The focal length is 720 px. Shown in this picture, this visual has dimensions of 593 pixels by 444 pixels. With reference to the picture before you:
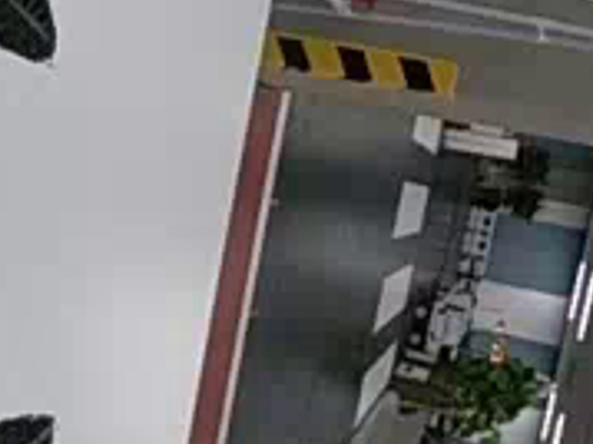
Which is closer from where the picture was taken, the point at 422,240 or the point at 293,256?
the point at 293,256

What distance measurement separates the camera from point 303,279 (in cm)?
422.8

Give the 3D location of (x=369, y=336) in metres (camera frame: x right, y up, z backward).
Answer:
(0.688, -1.063, -6.626)

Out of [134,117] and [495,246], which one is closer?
[134,117]

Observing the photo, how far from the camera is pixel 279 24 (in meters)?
2.138

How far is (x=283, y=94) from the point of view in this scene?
3130mm

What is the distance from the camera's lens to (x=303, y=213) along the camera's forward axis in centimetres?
397.3

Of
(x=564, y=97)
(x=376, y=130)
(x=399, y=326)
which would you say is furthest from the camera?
(x=399, y=326)

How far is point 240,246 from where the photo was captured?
10.182 ft

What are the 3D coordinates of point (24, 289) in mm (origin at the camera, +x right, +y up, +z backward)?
(-139, -35, -378)

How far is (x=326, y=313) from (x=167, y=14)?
4.522m

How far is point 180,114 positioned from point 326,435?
550.3 cm

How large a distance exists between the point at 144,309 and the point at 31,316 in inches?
4.65

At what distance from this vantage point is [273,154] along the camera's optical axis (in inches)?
123.96

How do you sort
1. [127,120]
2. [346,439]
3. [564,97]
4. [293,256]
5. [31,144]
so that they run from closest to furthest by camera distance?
[31,144], [127,120], [564,97], [293,256], [346,439]

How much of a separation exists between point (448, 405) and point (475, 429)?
1.400 feet

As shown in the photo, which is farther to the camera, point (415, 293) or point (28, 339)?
point (415, 293)

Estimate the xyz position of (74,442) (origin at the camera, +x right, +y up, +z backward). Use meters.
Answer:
(-0.137, -0.137, -0.451)

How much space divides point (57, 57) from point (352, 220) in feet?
15.473

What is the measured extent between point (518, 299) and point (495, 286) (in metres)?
0.514

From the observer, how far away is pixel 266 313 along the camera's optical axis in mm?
3699

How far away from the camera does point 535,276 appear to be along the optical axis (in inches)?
539.60

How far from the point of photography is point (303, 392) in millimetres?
4753
